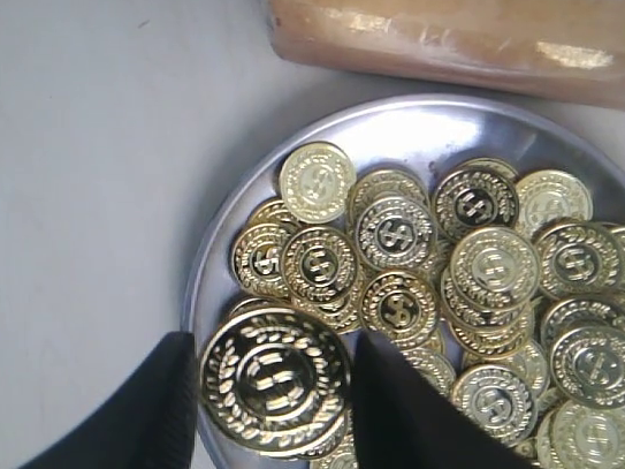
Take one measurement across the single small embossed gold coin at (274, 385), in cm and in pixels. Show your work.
Physical size ~ 3.4 cm
Opposite edges: (273, 456), (276, 307)
Apparent size = sqrt((276 - 273)**2 + (456 - 307)**2) = 149 px
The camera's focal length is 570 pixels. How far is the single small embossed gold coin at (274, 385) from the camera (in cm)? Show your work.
Distance from the camera = focal length * physical size / apparent size = 570 * 3.4 / 149 = 13.0 cm
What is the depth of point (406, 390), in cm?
9.2
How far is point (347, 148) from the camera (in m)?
0.246
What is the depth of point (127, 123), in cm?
26.4
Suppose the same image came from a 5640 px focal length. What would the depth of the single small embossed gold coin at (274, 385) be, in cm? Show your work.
Distance from the camera = focal length * physical size / apparent size = 5640 * 3.4 / 149 = 128.7 cm
